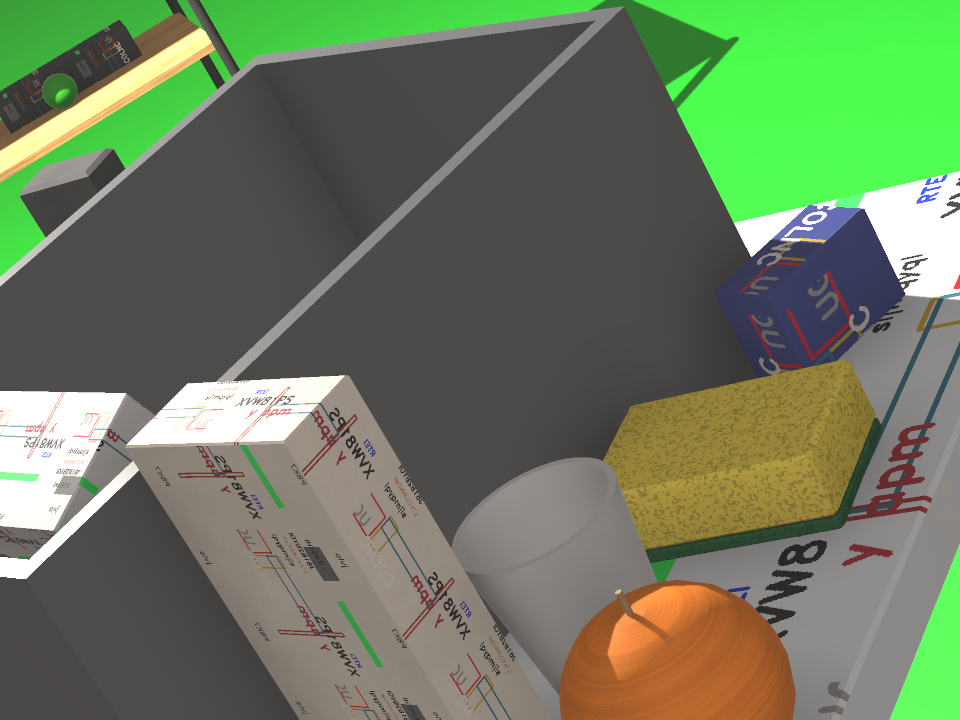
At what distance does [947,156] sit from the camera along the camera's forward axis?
3071mm

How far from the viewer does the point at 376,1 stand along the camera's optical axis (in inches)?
180.22

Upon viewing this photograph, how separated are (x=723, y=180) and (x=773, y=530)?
88.49 inches

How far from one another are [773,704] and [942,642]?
1411mm

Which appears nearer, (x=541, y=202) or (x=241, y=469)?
(x=241, y=469)

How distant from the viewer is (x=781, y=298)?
1162 millimetres

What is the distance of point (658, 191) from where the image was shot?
118.3cm

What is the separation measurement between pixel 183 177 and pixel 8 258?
310.1 centimetres

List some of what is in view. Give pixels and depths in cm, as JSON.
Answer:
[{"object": "sponge", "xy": [745, 461], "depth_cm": 107.3}]

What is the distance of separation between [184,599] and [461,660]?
0.359 ft

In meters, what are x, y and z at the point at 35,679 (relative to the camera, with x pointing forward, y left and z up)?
(1.020, 0.167, -0.120)

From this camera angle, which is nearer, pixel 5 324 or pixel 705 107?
pixel 5 324

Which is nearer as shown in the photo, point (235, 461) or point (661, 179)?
point (235, 461)

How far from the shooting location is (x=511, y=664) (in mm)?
1002

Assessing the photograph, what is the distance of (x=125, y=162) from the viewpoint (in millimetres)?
4490

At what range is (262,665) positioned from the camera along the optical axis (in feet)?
3.404

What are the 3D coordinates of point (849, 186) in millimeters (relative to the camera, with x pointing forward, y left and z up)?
(3125, -426, 200)

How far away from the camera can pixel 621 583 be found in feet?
3.267
